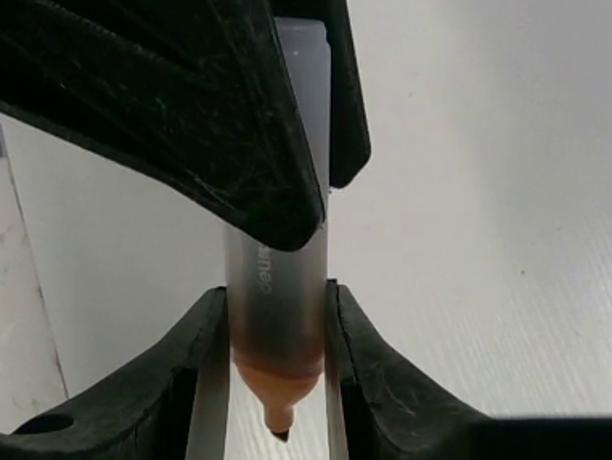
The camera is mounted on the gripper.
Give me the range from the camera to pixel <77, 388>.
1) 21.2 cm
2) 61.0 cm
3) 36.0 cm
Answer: 3)
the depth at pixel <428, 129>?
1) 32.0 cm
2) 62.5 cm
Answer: 1)
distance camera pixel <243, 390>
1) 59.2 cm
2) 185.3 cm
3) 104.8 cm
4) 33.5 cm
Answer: 4)
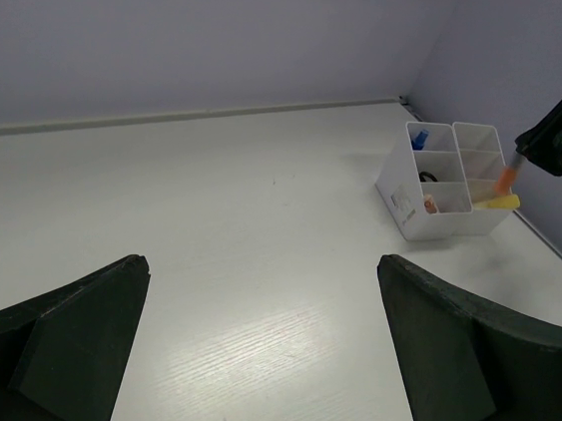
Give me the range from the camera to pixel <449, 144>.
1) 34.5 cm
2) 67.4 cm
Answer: 2)
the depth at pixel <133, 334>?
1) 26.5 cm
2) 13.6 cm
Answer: 2)
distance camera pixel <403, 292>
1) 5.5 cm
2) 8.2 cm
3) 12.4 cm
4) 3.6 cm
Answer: 3)
